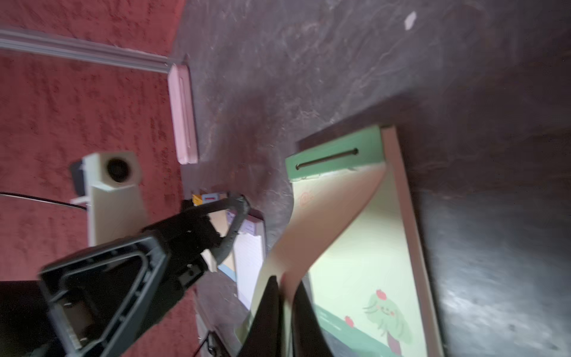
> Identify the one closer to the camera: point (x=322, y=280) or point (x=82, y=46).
Of point (x=82, y=46) and point (x=322, y=280), the one nearer the lens is point (x=322, y=280).
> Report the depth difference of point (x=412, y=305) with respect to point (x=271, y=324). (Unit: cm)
Seen from the camera, point (x=412, y=305) lies further off than point (x=271, y=324) by about 4.9 cm.
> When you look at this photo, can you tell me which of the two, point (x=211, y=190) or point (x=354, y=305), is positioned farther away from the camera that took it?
Out of point (x=211, y=190) and point (x=354, y=305), the one further from the camera is point (x=211, y=190).
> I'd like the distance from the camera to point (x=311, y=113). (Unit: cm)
From the lens, point (x=311, y=113) is about 17.3 cm away.
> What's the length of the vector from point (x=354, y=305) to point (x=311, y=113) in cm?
distance from point (x=354, y=305) to point (x=311, y=113) is roughly 14.5 cm
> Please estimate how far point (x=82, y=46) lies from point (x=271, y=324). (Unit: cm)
Measured in 3D, the distance from point (x=82, y=46) to point (x=271, y=324) is 80.1 cm.
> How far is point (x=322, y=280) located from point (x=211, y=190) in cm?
Measured point to point, point (x=322, y=280) and point (x=211, y=190) are 30.8 cm apart.
